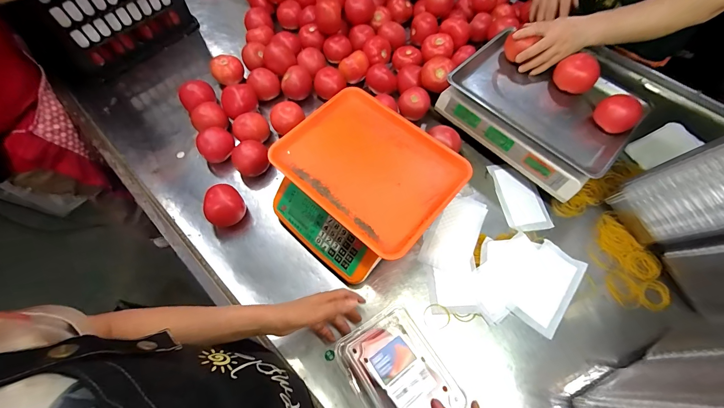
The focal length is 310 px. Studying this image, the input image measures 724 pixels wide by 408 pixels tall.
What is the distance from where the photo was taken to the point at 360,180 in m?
0.55

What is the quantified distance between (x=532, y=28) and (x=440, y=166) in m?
0.38

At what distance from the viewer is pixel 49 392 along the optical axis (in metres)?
0.18

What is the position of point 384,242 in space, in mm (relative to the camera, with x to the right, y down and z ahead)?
(35, 60, 482)

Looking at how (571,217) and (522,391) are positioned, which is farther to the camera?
(571,217)

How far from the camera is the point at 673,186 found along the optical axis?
500 mm

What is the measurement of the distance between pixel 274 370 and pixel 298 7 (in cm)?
91.0

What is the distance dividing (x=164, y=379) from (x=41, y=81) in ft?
2.86

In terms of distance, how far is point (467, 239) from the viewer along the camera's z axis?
0.60m

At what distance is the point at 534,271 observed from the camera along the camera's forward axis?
22.28 inches

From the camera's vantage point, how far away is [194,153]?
714 mm

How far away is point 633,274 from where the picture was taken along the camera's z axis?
581 mm

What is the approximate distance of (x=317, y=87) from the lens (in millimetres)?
761

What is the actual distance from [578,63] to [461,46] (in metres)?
0.27

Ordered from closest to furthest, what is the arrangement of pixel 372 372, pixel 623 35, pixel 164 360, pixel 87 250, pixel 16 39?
pixel 164 360 < pixel 372 372 < pixel 623 35 < pixel 16 39 < pixel 87 250

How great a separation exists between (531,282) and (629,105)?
0.37 meters

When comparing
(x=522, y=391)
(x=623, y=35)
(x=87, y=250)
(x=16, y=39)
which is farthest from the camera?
(x=87, y=250)

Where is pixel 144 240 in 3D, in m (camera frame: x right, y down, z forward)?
(-1.057, 0.178, 1.488)

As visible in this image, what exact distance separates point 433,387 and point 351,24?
2.830 feet

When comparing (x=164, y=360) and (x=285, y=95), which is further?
(x=285, y=95)

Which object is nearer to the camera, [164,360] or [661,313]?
[164,360]

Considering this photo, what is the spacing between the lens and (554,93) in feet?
2.12

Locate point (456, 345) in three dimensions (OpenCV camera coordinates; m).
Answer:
(0.163, 0.244, 0.530)
